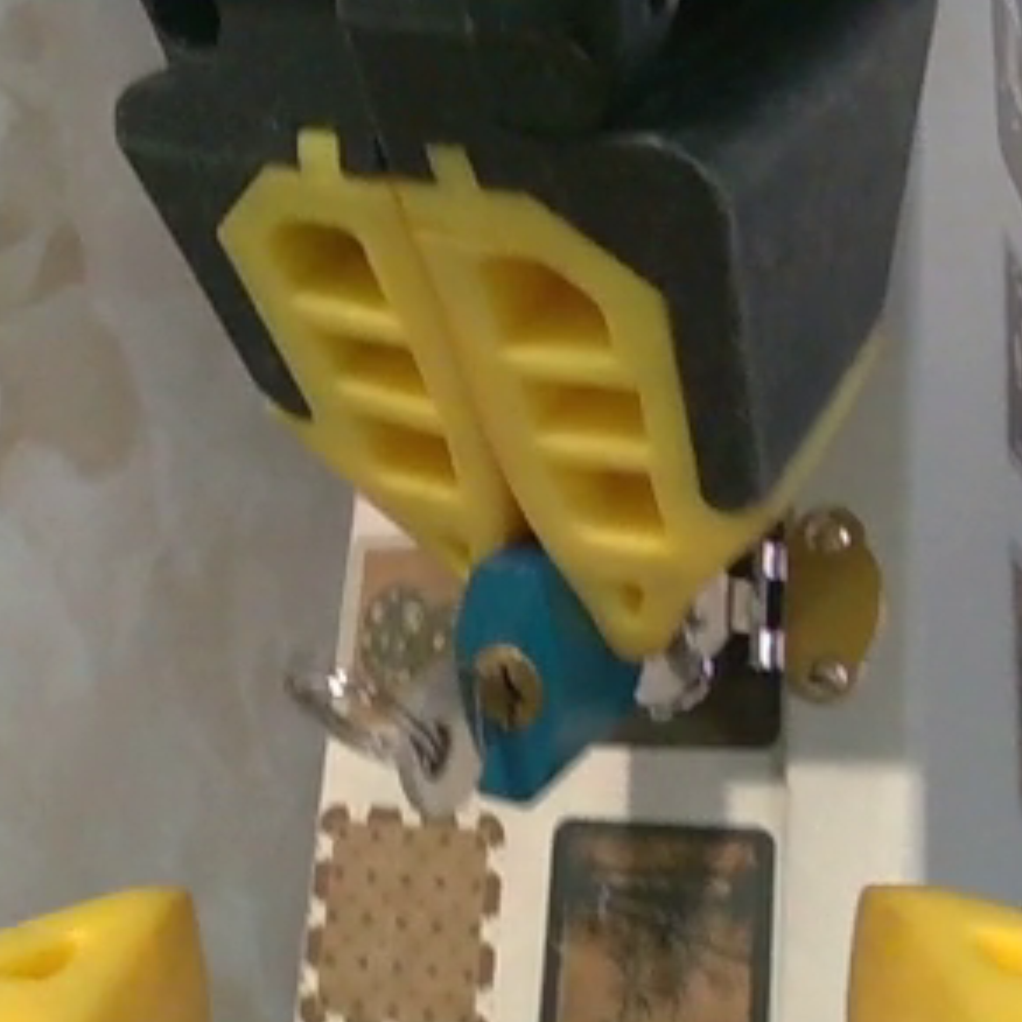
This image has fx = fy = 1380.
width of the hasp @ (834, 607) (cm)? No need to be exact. approx. 1 cm
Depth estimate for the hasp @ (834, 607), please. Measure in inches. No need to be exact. approx. 6 in
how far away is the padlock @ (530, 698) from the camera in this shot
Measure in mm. approx. 132 mm
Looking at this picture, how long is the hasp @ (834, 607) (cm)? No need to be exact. approx. 2 cm
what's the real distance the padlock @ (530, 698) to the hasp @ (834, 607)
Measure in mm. approx. 35 mm
